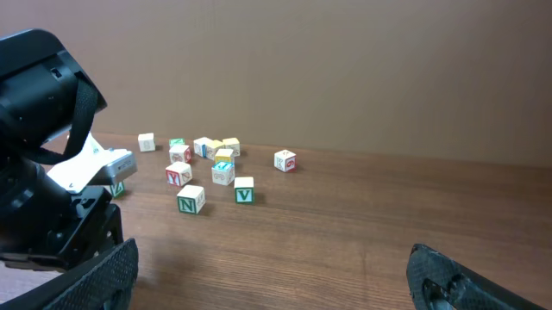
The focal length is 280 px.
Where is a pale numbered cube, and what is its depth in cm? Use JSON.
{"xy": [178, 170], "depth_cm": 47.5}
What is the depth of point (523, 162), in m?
0.576
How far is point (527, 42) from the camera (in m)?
0.488
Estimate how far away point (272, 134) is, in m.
0.640
